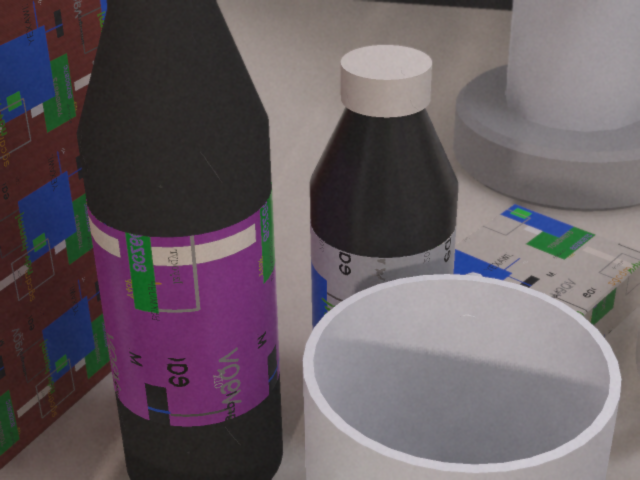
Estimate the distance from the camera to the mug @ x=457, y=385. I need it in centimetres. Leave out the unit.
36.1

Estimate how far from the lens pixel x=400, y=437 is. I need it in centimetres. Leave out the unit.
37.2

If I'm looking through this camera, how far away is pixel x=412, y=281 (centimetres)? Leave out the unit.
33.8

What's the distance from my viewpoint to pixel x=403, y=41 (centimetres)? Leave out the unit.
76.6

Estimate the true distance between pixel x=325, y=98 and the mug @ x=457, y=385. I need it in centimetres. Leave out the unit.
35.3

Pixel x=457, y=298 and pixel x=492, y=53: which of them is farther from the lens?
pixel x=492, y=53

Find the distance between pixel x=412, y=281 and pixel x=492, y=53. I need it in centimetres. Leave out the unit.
44.1

